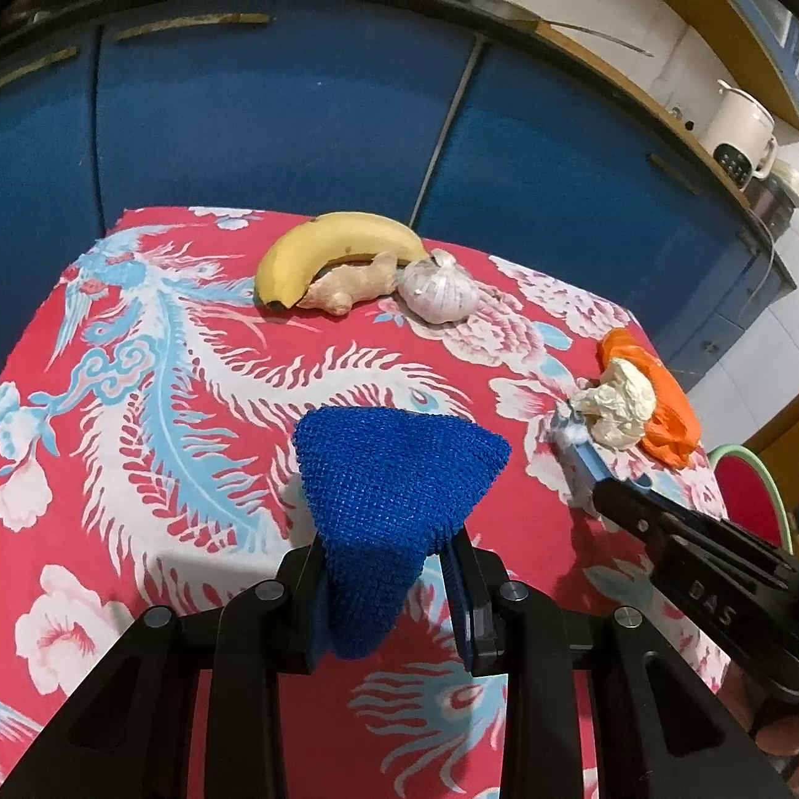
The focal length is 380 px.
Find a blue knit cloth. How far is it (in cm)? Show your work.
Pixel: (392, 481)
Edges: (299, 462), (430, 553)
Span in pixels = sqrt((430 - 299)^2 + (553 - 462)^2) = 160 px
Real span ≈ 4.3 cm
Distance from the camera = focal length * real span / span in pixels = 380 * 4.3 / 160 = 10.2 cm
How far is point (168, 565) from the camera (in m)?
0.124
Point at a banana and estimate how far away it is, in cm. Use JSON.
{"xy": [337, 236], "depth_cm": 24.1}
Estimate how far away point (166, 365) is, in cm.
17.7
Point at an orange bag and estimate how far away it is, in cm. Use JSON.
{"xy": [672, 434], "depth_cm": 22.9}
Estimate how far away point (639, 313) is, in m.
0.660
